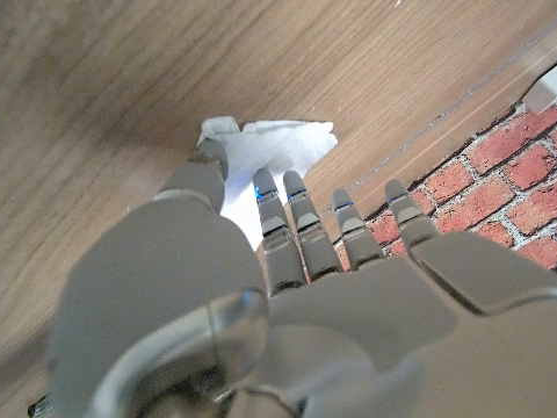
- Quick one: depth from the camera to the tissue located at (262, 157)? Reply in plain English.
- Its depth is about 16.6cm.
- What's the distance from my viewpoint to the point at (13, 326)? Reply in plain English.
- Roughly 18.3cm from the viewpoint.
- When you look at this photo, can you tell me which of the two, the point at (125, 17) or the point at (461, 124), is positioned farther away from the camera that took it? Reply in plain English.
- The point at (461, 124) is the farther one.
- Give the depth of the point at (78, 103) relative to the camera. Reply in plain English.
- Roughly 9.7cm.
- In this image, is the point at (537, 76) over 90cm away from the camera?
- No
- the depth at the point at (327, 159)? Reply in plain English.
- Around 23.7cm.
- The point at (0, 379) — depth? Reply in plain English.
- I'd estimate 23.5cm.
